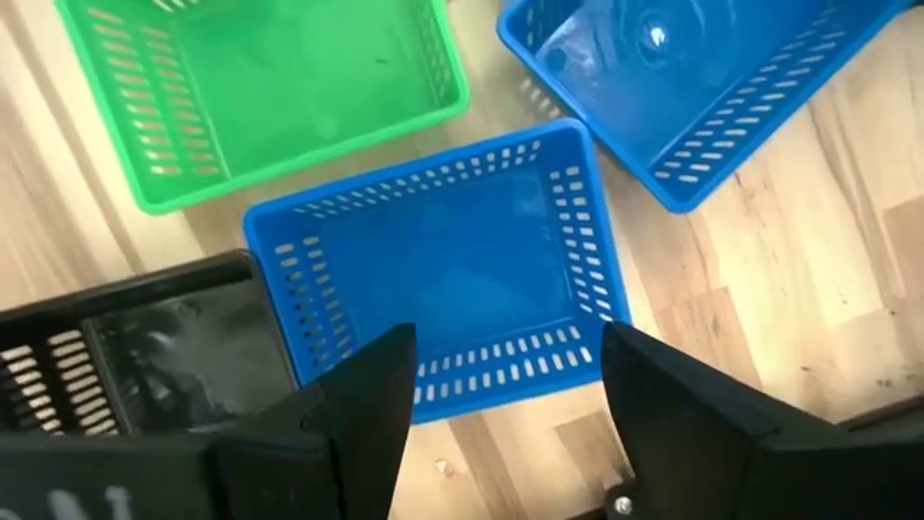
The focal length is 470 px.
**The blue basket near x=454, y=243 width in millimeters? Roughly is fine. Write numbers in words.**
One hundred fifty-two millimetres.

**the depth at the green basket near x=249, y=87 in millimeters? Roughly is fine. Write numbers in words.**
Two hundred fifty-two millimetres.

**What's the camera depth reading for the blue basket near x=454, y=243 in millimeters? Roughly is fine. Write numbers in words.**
Two hundred fifty-nine millimetres.

